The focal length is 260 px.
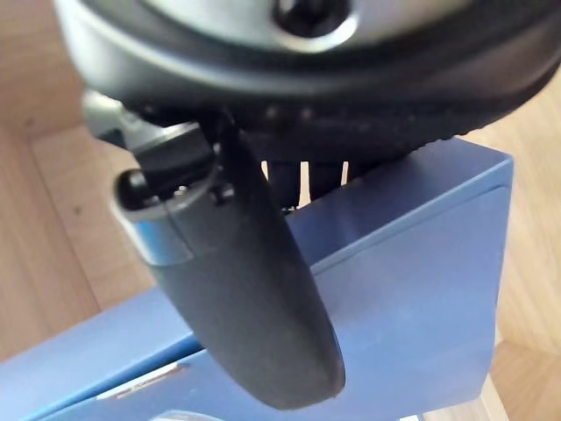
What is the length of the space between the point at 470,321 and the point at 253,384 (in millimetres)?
130

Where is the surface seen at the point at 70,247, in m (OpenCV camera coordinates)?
(-0.359, 0.057, 0.436)

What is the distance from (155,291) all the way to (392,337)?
0.113m

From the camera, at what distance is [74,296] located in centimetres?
40.3

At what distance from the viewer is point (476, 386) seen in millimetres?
211

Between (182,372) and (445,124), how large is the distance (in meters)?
0.116

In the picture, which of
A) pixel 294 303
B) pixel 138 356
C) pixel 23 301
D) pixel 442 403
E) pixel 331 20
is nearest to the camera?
pixel 331 20

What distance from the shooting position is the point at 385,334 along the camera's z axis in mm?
126

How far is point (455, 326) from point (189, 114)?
164mm

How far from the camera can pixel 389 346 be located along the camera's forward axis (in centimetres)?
13.3

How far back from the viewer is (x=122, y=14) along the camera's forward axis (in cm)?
3.9

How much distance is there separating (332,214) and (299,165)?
0.089ft

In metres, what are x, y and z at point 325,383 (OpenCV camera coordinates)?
(0.012, 0.052, 0.081)

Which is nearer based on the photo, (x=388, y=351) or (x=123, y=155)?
(x=388, y=351)

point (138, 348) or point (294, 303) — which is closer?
point (294, 303)

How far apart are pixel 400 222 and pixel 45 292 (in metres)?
0.453

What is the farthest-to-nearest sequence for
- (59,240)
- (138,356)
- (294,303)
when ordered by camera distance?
(59,240)
(138,356)
(294,303)

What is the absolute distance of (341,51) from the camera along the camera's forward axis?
1.70 inches

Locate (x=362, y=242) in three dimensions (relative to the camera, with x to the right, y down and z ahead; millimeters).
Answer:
(26, 10, 91)

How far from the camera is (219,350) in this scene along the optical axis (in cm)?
6.7

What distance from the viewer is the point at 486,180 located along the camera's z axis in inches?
3.71

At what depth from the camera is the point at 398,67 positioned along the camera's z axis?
0.045 meters

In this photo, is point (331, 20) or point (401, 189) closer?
point (331, 20)
